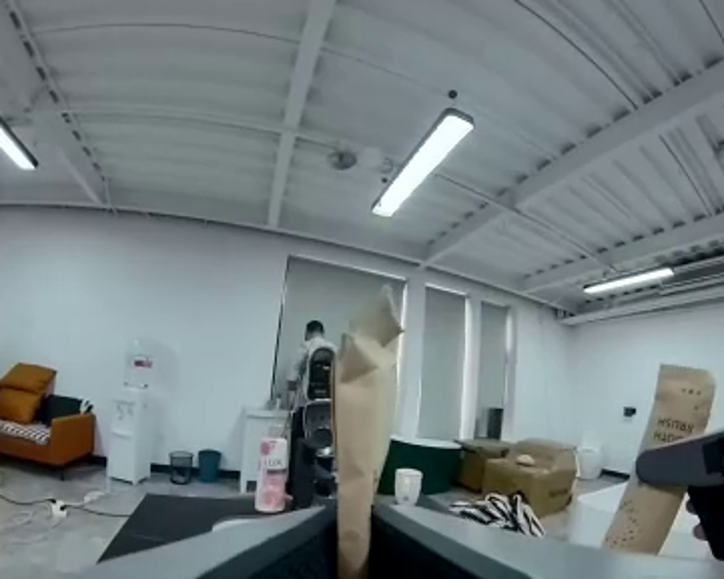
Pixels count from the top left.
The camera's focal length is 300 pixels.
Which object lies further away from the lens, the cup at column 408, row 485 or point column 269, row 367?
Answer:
point column 269, row 367
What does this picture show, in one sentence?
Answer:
It shows a wide-angle view of a white-walled room with long ceiling lights, brown paper packs and a pink bottle in the foreground, and a person, a water dispenser and an orange sofa in the background.
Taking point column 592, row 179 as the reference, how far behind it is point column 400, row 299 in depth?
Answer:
~1.8 m
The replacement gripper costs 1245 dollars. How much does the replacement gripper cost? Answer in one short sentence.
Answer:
The replacement gripper costs 1245 dollars.
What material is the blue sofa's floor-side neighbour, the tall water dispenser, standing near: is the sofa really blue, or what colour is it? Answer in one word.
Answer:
Orange
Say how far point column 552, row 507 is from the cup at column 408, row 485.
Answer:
~2.8 m
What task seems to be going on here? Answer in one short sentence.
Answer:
A gripper seems to be handling a brown paper pack.
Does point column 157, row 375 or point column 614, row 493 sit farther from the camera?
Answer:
point column 157, row 375
